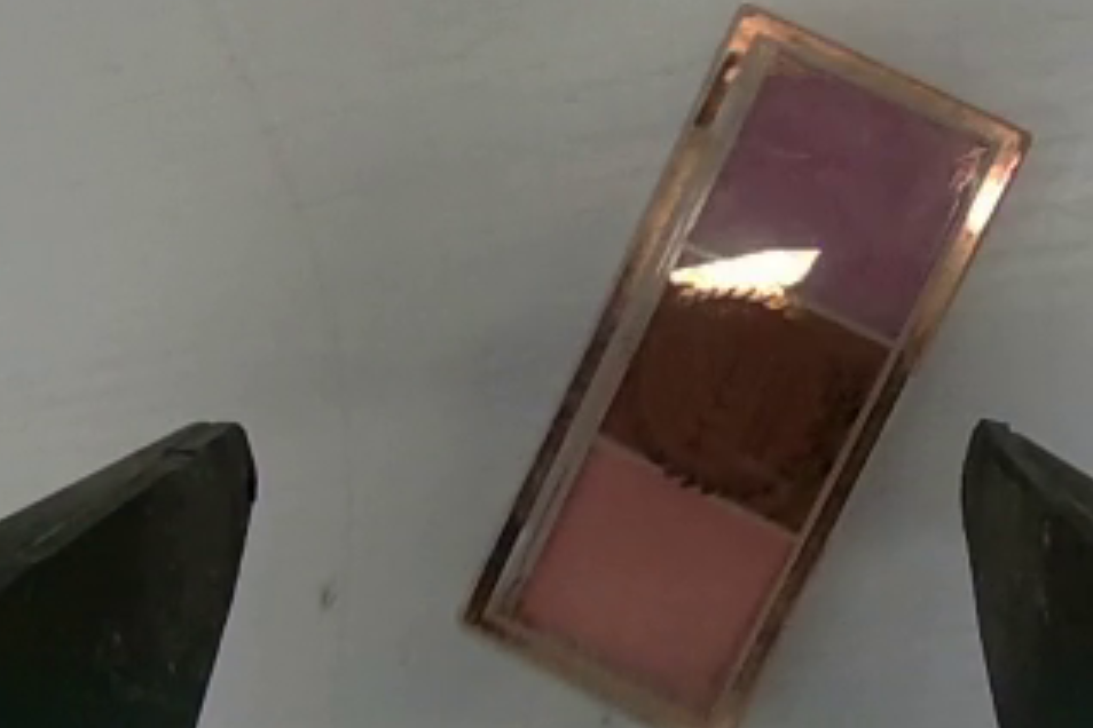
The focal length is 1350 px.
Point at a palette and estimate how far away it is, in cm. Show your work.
Location: (816, 218)
Opposite edges: (581, 683), (888, 69)
Size in the image = sqrt((888 - 581)^2 + (683 - 69)^2) = 686 px
Physical size: about 10.7 cm
Distance from the camera = focal length * physical size / size in the image = 1350 * 10.7 / 686 = 21.1 cm
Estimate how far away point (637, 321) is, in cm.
20.8
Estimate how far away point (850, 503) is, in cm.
21.0
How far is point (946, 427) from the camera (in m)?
0.206
